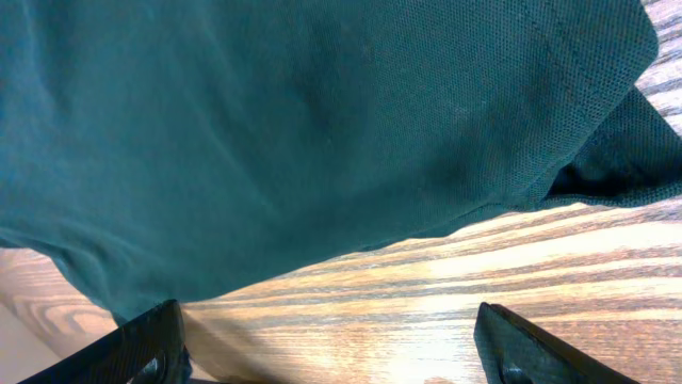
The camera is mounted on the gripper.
Operator: how much do we shift the wrist sideways to center the fingers on the dark cloth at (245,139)
Report lengths in centimeters. Leave out the unit. Positive means left.
Robot: 4.8
Operator: How much approach distance remains between the fingertips and the dark cloth in centimeters? Leave out the unit.
Robot: 10.1
Operator: For the dark cloth, give the up-or-down offset from the gripper's boresight in the wrist image. Report lengths in centimeters. Leave out the unit. Positive means up.
Robot: 2.2
